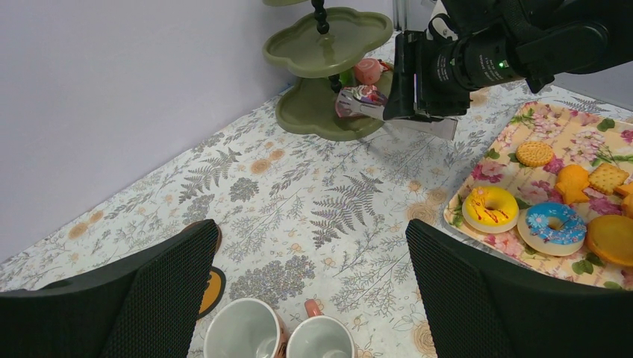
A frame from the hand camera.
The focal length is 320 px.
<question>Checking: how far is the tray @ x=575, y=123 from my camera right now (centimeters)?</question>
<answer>approx. 51.0 centimetres</answer>
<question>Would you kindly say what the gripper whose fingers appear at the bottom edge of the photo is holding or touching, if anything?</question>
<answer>It does not appear to be holding anything, as its two dark fingers are spread apart.</answer>
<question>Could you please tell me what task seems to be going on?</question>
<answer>Arranging treats on a tiered stand.</answer>
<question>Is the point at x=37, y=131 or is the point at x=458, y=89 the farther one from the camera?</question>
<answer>the point at x=37, y=131</answer>
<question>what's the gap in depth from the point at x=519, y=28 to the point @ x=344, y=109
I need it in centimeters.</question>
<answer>approx. 34.2 centimetres</answer>
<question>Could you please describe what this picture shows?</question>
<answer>A table with a leaf-patterned covering holds a green tiered stand, white cups and a floral tray of toy-like donuts and cookies, with a black robotic arm reaching in at the top right and dark gripper fingers at the bottom.</answer>
